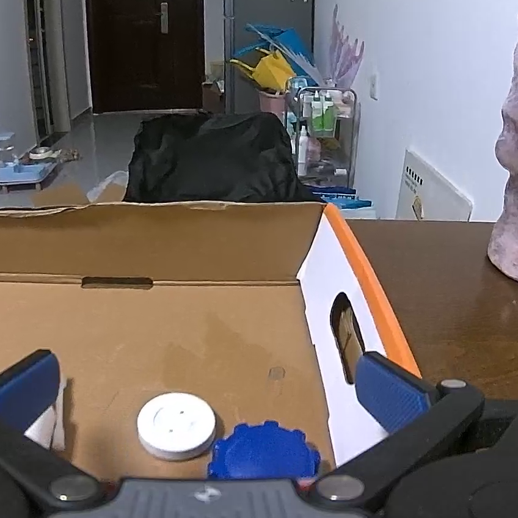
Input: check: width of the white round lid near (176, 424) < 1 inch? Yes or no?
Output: No
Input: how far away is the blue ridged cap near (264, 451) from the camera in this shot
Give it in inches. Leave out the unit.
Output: 7.6
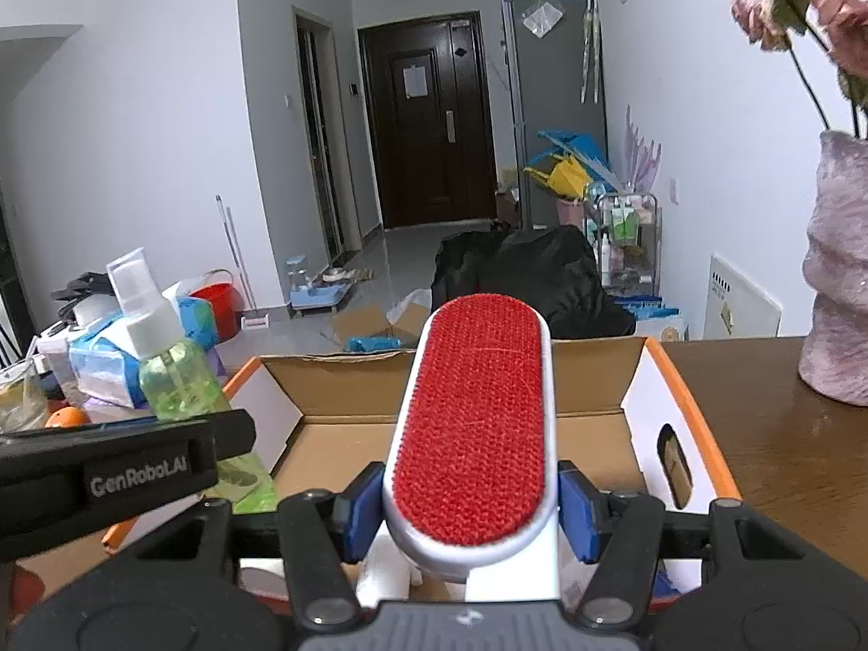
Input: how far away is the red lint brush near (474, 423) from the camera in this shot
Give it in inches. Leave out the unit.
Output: 5.4
